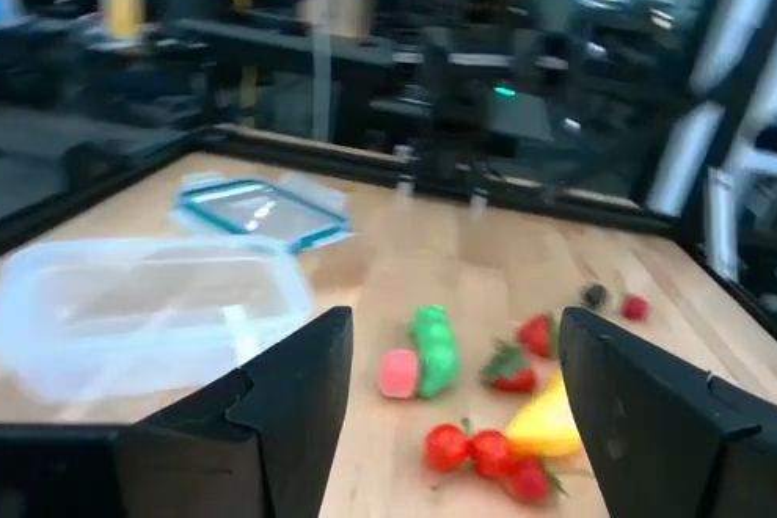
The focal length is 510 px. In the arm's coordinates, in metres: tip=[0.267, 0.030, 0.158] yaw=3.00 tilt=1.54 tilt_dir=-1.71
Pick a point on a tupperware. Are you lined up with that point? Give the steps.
Tupperware: at (138, 306)
Going straight down, the gripper lands: below the picture
Error right in the picture ≈ -0.190 m
Error up in the picture ≈ 0.232 m
Picture right, in the arm's axes = (cos(yaw), sin(yaw)) = (cos(3.00), sin(3.00)) = (-0.990, 0.141)
Picture up, in the arm's axes = (-sin(yaw), cos(yaw)) = (-0.141, -0.990)
Move = error right × picture right + error up × picture up = -0.190 × (-0.990, 0.141) + 0.232 × (-0.141, -0.990) = (0.155, -0.256) m
New position = tip + move = (0.267, 0.030) + (0.155, -0.256) = (0.422, -0.226) m
Length of the move = √(0.155² + (-0.256)²) = 0.299 m
Lined up (within 0.02 m)? 0.299 ≥ 0.02, so no
